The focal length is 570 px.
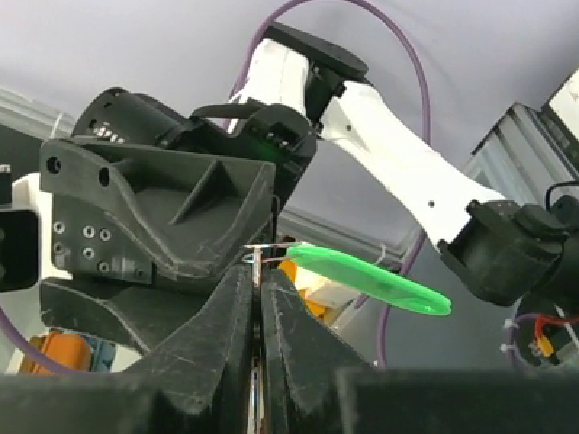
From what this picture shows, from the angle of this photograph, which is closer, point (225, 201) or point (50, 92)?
point (225, 201)

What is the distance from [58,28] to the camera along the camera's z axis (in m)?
0.671

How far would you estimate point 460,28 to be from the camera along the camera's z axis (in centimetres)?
69.0

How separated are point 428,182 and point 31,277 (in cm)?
36.4

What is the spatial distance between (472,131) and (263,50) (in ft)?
1.183

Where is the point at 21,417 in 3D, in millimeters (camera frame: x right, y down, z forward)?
(-15, 11, 31)

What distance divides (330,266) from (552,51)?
686 millimetres

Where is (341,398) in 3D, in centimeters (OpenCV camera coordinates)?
(0.3, 1.0, 3.3)

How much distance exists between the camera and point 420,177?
0.534 metres

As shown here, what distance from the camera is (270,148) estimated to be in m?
0.365

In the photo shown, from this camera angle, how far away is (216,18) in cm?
66.9

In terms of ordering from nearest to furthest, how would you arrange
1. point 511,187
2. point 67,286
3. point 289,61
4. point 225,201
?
1. point 225,201
2. point 67,286
3. point 289,61
4. point 511,187

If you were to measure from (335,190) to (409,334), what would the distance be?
22.5 cm

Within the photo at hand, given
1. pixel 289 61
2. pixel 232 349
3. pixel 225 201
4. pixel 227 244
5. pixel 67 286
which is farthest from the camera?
pixel 289 61

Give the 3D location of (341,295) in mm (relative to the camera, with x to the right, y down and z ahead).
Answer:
(87, 132, 973)

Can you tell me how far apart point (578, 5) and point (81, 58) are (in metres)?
0.602

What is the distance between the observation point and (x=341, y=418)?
0.107 feet

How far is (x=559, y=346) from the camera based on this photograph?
55.5 centimetres

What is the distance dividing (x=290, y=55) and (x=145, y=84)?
0.808 feet

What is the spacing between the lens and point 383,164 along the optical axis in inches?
21.90

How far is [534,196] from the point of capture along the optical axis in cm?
66.7

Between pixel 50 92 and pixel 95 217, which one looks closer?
pixel 95 217

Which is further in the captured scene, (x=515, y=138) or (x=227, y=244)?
(x=515, y=138)
